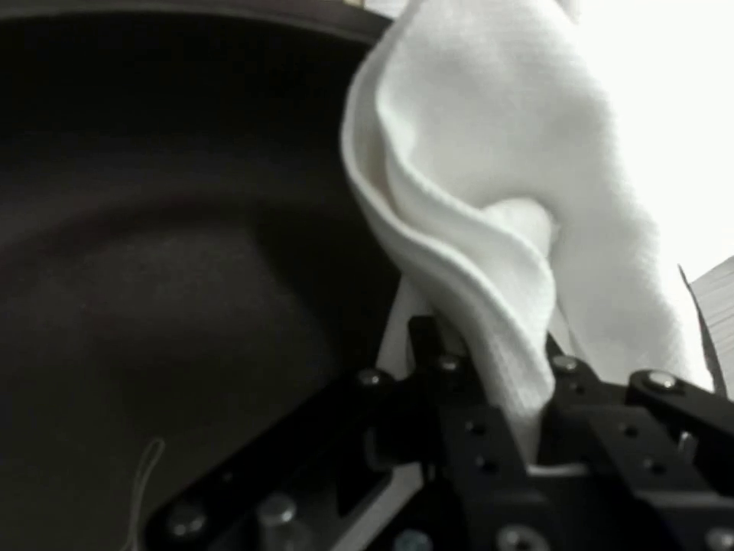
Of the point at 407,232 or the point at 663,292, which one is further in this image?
the point at 663,292

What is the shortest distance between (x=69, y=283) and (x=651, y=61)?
8.79 inches

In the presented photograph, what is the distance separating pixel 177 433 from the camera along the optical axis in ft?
0.510

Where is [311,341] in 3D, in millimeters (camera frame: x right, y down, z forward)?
(-17, 20, 172)

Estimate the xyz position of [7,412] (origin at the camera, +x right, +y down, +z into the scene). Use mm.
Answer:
(-88, 33, 137)

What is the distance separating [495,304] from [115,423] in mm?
103

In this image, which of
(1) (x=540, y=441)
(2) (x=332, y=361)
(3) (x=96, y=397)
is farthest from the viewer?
(2) (x=332, y=361)

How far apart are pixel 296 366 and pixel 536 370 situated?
7.6cm

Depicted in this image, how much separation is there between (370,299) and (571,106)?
0.267 ft

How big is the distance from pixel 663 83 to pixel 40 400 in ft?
0.805

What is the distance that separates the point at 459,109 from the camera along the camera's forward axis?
0.135 m

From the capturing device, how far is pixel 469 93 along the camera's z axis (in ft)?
0.439

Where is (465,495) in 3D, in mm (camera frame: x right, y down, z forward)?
(14, 32, 81)

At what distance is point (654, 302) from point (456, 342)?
0.058 metres

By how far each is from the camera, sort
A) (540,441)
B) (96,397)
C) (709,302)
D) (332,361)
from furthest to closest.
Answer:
(709,302)
(332,361)
(96,397)
(540,441)

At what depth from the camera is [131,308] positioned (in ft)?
0.484

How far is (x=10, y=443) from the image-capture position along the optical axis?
0.138 metres

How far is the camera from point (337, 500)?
0.342 feet

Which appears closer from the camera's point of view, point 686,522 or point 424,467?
point 686,522

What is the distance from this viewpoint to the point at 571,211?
150 mm

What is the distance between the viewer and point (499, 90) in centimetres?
13.4

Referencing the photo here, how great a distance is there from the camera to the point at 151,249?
0.149 meters

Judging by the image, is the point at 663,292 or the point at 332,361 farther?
the point at 332,361
